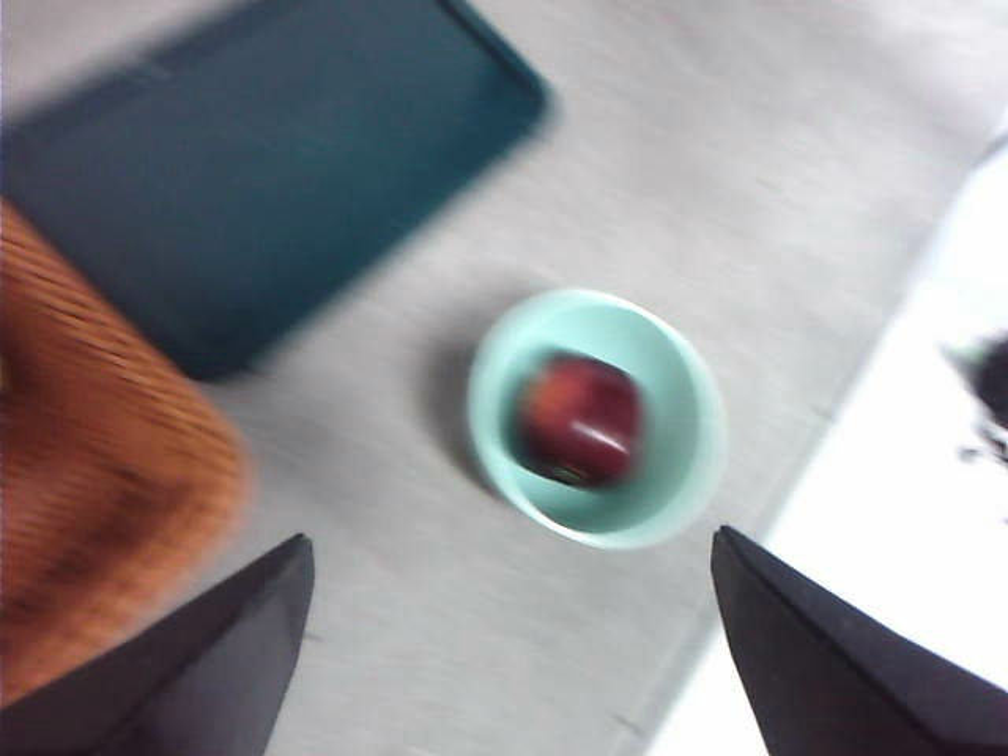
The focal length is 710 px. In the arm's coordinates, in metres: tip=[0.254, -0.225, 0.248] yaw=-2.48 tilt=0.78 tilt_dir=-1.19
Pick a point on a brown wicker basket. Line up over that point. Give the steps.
Brown wicker basket: pixel (120, 465)
Where the gripper would land: (391, 623)
Error right in the picture ≈ -0.116 m
Error up in the picture ≈ 0.060 m
Picture right, in the arm's axes = (cos(yaw), sin(yaw)) = (cos(-2.48), sin(-2.48)) = (-0.789, -0.614)
Picture up, in the arm's axes = (-sin(yaw), cos(yaw)) = (0.614, -0.789)
Move = error right * picture right + error up * picture up = -0.116 * (-0.789, -0.614) + 0.060 * (0.614, -0.789) = (0.128, 0.024) m
New position = tip + move = (0.254, -0.225) + (0.128, 0.024) = (0.382, -0.201) m
Length of the move = sqrt(0.128^2 + 0.024^2) = 0.130 m
Lined up before moving (within 0.02 m)? 0.130 >= 0.02, so no
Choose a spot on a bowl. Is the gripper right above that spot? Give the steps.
Bowl: pixel (635, 512)
Where the gripper would land: (391, 623)
Error right in the picture ≈ 0.113 m
Error up in the picture ≈ 0.050 m
Picture right, in the arm's axes = (cos(yaw), sin(yaw)) = (cos(-2.48), sin(-2.48)) = (-0.789, -0.614)
Picture up, in the arm's axes = (-sin(yaw), cos(yaw)) = (0.614, -0.789)
Move = error right * picture right + error up * picture up = 0.113 * (-0.789, -0.614) + 0.050 * (0.614, -0.789) = (-0.058, -0.109) m
New position = tip + move = (0.254, -0.225) + (-0.058, -0.109) = (0.196, -0.334) m
Length of the move = sqrt((-0.058)^2 + (-0.109)^2) = 0.123 m
Lined up (within 0.02 m)? 0.123 >= 0.02, so no
